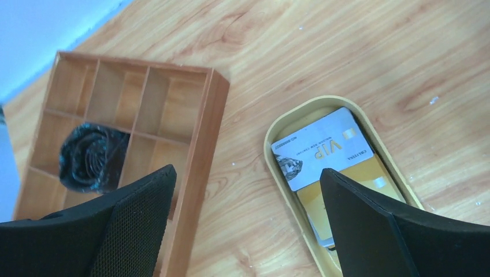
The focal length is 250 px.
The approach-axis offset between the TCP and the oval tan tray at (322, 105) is 4.7 inches.
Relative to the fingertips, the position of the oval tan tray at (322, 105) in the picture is higher.
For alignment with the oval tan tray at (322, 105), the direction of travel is right.
